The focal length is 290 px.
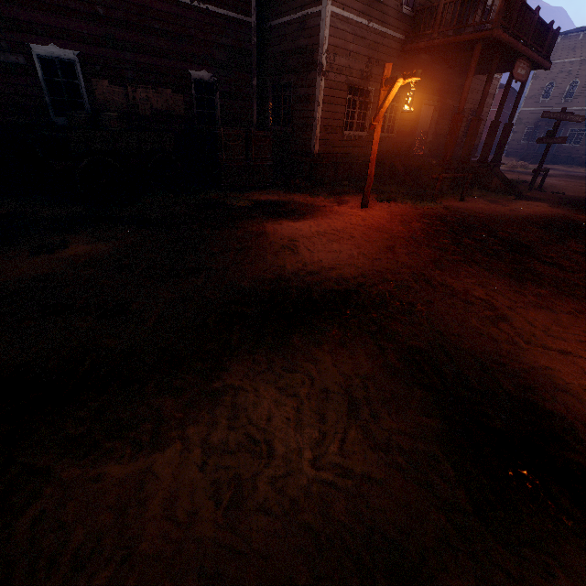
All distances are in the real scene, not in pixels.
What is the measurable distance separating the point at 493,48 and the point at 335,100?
6186 mm

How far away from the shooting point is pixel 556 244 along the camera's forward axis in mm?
6562

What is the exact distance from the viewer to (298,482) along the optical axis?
183 centimetres

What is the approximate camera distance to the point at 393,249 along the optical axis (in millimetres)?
5684

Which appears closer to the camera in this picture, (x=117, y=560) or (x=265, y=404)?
(x=117, y=560)

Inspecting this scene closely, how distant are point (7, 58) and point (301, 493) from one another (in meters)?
10.9

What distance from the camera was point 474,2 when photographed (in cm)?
1255

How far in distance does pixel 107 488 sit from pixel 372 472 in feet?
5.35

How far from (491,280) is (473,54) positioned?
9.39 metres

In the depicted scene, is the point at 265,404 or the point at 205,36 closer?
the point at 265,404

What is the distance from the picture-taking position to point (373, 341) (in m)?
3.14

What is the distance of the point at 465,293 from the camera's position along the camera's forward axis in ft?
13.9

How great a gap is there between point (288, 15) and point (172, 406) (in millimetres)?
12251

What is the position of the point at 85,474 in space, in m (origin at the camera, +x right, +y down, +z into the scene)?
(-1.28, 1.12, 1.81)

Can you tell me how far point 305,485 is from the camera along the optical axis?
5.98ft

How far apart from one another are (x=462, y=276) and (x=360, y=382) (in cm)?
322

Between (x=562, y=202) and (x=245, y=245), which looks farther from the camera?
(x=562, y=202)

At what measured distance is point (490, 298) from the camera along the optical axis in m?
4.12

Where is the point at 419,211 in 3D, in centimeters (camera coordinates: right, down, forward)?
(370, -236, 855)

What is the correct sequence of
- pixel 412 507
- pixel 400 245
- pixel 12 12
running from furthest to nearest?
pixel 12 12 > pixel 400 245 > pixel 412 507

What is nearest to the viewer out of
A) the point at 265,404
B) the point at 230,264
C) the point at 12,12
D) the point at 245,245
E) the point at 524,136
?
the point at 265,404

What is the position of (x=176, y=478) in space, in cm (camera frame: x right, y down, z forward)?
(-73, 116, 183)

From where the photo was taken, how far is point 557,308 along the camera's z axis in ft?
13.1
